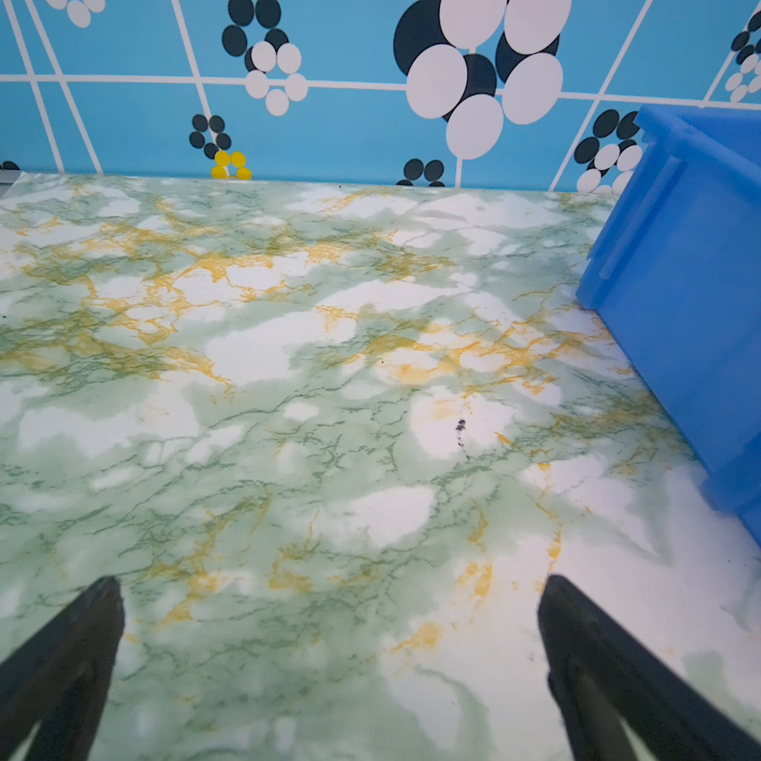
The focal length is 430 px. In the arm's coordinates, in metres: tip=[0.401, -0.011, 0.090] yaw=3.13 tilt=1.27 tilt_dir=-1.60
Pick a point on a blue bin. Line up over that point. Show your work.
Blue bin: at (747, 278)
Spot straight below the gripper: (307, 684)
Error right in the picture ≈ 0.197 m
Error up in the picture ≈ 0.129 m
Picture right, in the arm's axes = (cos(yaw), sin(yaw)) = (cos(3.13), sin(3.13)) = (-1.000, 0.012)
Picture up, in the arm's axes = (-sin(yaw), cos(yaw)) = (-0.012, -1.000)
Move = error right × picture right + error up × picture up = 0.197 × (-1.000, 0.012) + 0.129 × (-0.012, -1.000) = (-0.199, -0.127) m
Target = tip + move = (0.401, -0.011) + (-0.199, -0.127) = (0.202, -0.138) m
Distance to move = √((-0.199)² + (-0.127)²) = 0.236 m
Lined up already (within 0.02 m)? 0.236 ≥ 0.02, so no
